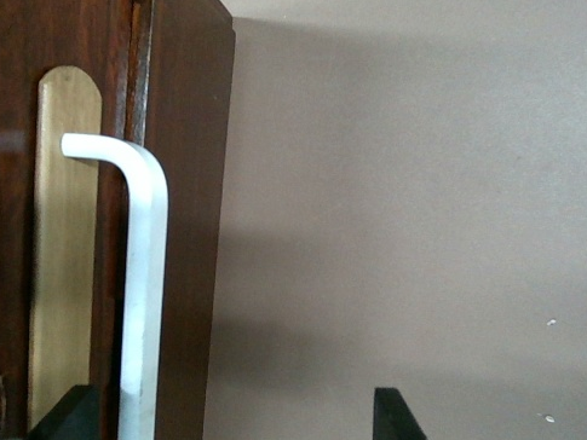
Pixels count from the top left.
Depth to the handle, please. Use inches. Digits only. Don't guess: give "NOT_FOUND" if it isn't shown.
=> 5.6
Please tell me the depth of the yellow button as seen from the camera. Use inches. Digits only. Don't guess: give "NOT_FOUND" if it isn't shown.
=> NOT_FOUND
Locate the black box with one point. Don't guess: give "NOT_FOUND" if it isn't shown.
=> NOT_FOUND
